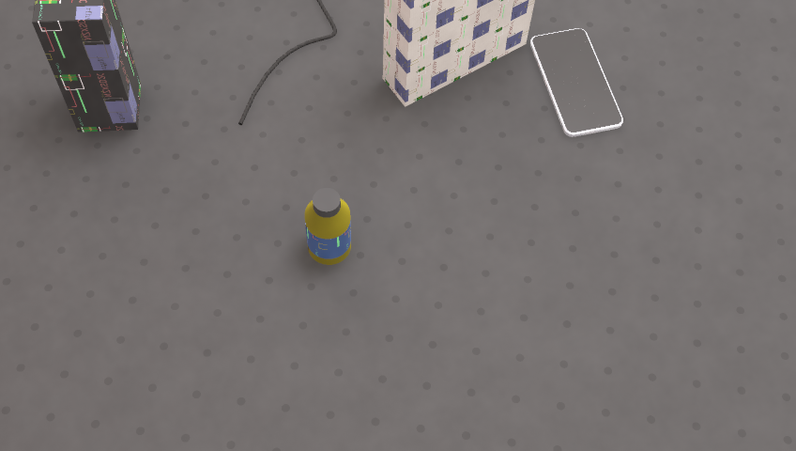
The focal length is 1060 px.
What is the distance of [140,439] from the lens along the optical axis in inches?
43.64

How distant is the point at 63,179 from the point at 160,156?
11.6 centimetres

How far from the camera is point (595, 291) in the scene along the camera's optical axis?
3.960ft

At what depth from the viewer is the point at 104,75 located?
1.20m

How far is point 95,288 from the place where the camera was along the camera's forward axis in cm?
119.2

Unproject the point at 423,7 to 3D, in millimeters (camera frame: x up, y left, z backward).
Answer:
(243, -29, -1177)

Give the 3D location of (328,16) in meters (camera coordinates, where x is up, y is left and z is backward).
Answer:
(0.275, 0.092, -1.388)

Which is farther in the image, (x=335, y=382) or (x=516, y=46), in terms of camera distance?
(x=516, y=46)

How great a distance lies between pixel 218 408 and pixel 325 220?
23.1 cm

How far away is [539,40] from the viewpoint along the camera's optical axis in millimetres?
1373

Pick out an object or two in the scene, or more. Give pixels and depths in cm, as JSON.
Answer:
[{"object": "bottle", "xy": [328, 227], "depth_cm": 114.7}]

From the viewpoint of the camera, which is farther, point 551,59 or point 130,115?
point 551,59

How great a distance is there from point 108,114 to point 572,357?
616 mm

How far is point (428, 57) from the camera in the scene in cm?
126.6

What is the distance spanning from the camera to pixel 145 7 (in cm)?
139.3

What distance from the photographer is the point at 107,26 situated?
114.6cm

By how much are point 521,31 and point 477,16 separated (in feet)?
0.36

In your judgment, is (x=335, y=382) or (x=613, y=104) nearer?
(x=335, y=382)
